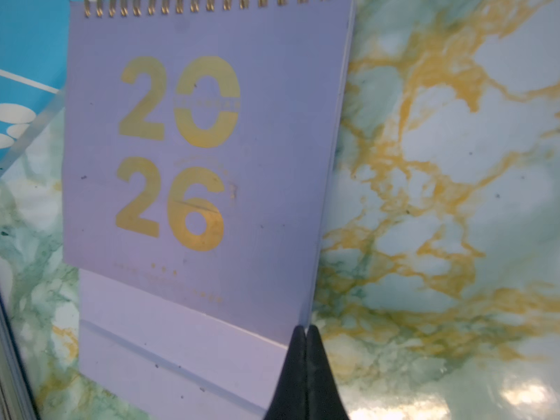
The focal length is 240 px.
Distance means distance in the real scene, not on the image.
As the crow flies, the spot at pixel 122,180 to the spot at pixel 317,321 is 120 mm.
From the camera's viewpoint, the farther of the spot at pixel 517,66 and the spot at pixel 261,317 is the spot at pixel 261,317.
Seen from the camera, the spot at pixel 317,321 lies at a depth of 105 mm.
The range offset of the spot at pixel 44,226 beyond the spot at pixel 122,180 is 53 mm.
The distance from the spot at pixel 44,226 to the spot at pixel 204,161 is 158 mm.
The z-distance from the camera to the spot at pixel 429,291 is 86 mm.
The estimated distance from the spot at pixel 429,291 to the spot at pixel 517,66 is 78 mm.
